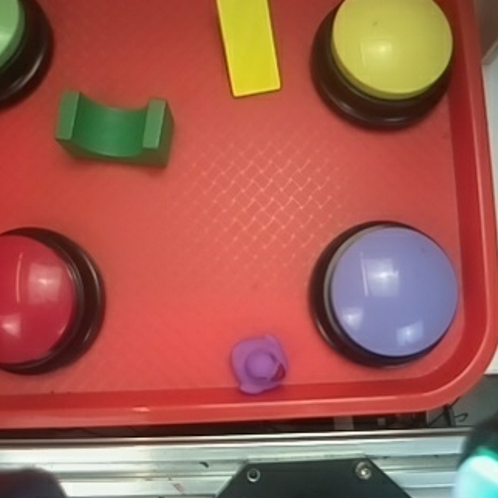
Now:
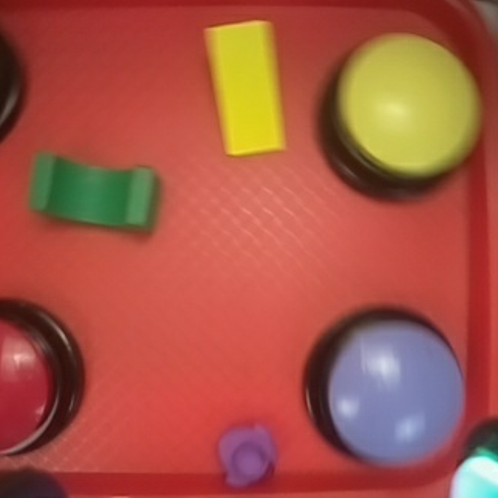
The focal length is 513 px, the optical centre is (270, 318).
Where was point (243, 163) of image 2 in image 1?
[247, 103]
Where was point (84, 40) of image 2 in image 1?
[103, 7]
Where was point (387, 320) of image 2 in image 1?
[384, 233]
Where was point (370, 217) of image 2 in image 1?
[364, 146]
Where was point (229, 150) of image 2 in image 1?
[234, 92]
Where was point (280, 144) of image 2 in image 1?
[279, 84]
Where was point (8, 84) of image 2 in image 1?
[38, 43]
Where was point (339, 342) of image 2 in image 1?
[340, 255]
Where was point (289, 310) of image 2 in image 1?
[294, 231]
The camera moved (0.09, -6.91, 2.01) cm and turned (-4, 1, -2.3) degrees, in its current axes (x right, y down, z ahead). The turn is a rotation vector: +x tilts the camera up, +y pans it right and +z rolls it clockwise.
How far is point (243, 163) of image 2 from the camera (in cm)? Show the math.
In image 1: (247, 103)
Lens distortion: small
With the camera's turn undone = (247, 103) rotated by (4, -1, 2.3) degrees = (247, 58)
Disparity in y = 58 - 163 = -105 px
Pixels from centre = 58 - 318 = -260 px
Depth = (focal length × move down - pixels from centre × move ahead) / disparity = (513 × (-6.91) - (-260) × 2.01) / (-105) = (-3544.83 - (-522.6)) / (-105) = -3022.23 / (-105) = 28.8 cm
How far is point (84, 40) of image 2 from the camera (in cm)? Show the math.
In image 1: (103, 7)
Lens distortion: too large to triangulate
Depth ≈ 28.1 cm
